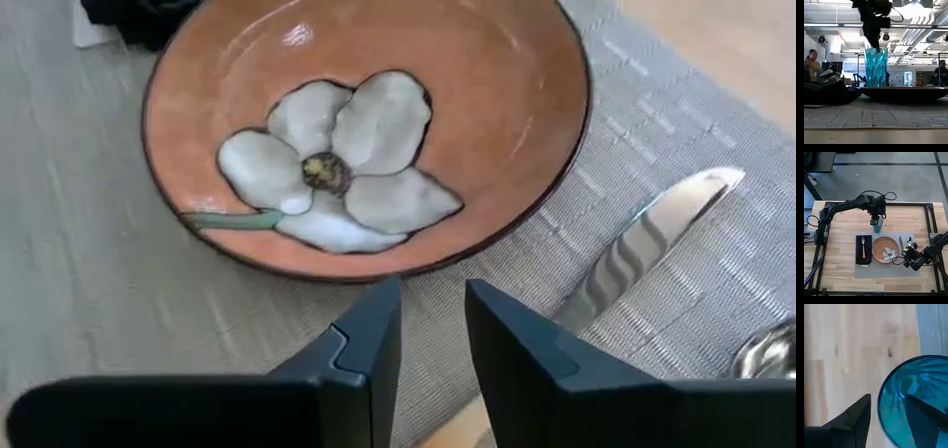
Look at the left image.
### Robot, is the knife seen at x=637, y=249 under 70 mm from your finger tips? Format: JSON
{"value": false}

